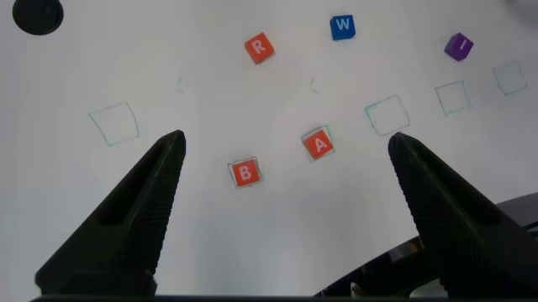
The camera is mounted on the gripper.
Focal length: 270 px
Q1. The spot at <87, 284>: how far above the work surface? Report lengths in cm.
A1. ~30.5 cm

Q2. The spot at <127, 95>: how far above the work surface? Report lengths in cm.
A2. ~0.0 cm

